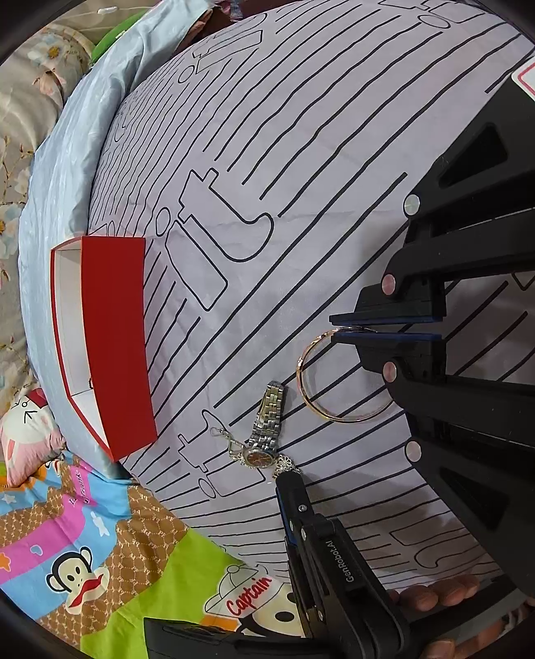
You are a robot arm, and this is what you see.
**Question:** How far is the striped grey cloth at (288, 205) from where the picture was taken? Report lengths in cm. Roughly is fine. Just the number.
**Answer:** 14

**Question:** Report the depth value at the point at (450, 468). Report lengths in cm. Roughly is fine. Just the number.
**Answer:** 5

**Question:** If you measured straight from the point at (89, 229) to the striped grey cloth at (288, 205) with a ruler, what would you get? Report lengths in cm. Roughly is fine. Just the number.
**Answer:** 33

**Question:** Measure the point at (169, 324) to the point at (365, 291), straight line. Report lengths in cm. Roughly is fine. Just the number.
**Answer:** 17

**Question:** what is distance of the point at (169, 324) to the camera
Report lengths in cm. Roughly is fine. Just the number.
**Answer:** 20

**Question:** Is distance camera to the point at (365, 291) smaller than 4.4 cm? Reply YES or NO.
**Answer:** NO.

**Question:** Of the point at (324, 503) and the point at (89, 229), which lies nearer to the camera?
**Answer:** point at (324, 503)

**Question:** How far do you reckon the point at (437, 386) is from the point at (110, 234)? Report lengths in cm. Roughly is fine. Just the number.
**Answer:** 34

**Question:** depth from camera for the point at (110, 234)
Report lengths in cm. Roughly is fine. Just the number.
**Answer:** 25

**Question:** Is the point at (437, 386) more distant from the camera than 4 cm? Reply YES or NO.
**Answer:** YES.

